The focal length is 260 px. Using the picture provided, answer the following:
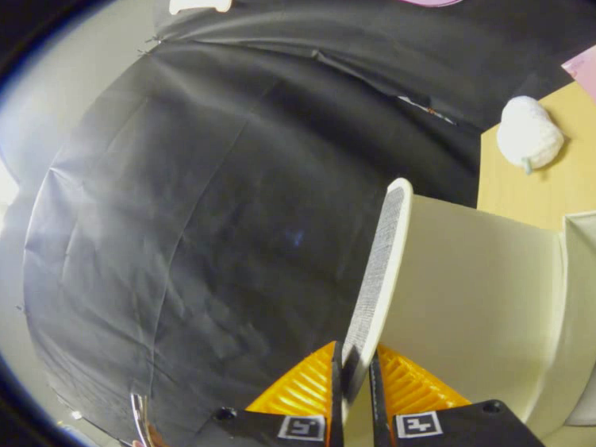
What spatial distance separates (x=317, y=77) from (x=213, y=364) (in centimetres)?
89.4

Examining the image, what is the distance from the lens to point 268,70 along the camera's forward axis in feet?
2.220

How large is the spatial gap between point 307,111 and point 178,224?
45.8 centimetres

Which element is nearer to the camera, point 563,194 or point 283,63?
point 563,194

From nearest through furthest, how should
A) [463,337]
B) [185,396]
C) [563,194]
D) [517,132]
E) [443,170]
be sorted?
[463,337], [563,194], [517,132], [185,396], [443,170]

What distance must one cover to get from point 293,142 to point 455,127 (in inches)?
20.44

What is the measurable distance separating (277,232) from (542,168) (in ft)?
1.870

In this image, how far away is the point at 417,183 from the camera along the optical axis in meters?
0.635

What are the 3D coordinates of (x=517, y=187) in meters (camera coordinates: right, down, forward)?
(0.432, -0.098, 0.385)

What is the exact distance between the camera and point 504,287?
0.130 metres

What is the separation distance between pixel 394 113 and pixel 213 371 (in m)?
0.890

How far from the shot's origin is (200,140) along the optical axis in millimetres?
603

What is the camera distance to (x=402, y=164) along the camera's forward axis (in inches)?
25.23

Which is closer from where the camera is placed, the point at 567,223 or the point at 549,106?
the point at 567,223

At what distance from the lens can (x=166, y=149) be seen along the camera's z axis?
0.587 meters

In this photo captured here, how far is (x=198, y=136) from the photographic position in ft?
1.985

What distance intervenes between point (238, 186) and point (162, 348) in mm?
458

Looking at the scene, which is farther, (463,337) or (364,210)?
(364,210)

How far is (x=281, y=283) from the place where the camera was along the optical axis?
53.7 cm

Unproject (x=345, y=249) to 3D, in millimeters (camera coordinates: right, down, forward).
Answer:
(105, 66, 568)

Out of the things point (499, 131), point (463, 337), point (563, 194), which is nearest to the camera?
point (463, 337)

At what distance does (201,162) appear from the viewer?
0.589 m

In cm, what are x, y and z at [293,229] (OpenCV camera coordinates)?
(-1.1, 1.4, 57.0)
